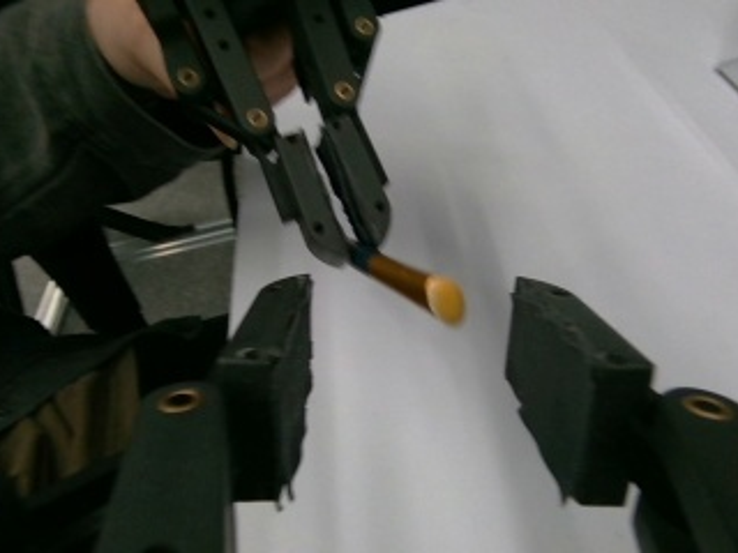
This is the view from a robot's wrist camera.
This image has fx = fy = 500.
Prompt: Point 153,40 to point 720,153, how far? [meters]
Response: 0.282 meters

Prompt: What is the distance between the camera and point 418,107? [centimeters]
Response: 35.8 centimeters

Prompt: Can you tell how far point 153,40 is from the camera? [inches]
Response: 6.8 inches

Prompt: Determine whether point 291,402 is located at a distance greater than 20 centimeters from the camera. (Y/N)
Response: N

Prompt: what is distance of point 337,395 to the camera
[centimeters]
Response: 23.4 centimeters

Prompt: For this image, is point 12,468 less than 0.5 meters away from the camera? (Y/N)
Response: Y

